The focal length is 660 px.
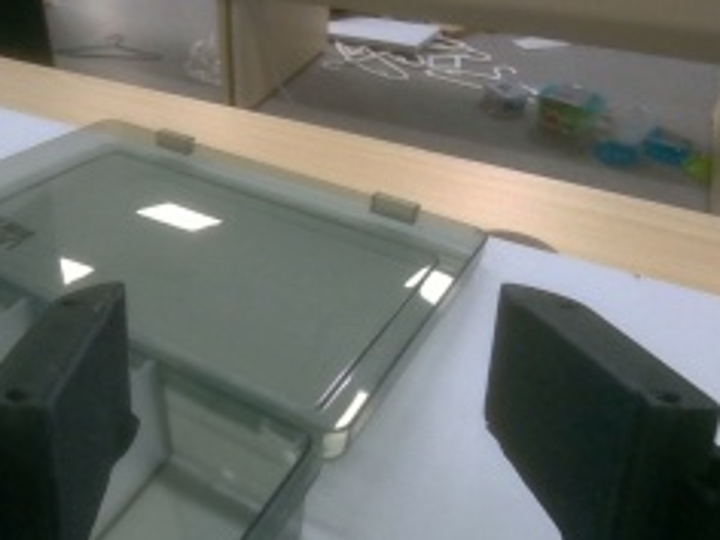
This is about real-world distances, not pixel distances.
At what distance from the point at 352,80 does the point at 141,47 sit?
75.0cm

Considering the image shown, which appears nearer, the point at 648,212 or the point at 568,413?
the point at 568,413

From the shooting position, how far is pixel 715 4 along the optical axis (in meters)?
1.382

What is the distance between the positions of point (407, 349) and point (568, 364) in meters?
0.143

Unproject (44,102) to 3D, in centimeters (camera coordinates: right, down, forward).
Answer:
(-21.3, -11.4, 42.1)

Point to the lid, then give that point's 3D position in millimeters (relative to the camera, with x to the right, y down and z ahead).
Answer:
(202, 263), at (-64, -2, 261)

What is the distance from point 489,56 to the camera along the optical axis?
2.277 meters

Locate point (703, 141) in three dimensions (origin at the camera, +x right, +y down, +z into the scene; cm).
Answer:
(86.2, -32.6, 185.9)

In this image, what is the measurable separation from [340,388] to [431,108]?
1.812 m

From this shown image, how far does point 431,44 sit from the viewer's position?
2.332 meters

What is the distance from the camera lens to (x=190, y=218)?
284 mm

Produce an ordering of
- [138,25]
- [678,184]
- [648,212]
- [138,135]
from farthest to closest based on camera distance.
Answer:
[138,25], [678,184], [648,212], [138,135]

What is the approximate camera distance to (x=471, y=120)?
74.63 inches

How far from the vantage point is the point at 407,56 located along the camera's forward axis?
2.242m

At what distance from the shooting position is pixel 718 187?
5.315 feet

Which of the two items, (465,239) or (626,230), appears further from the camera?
(626,230)

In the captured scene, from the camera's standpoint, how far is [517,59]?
89.43 inches

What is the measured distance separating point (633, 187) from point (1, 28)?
142.5 cm
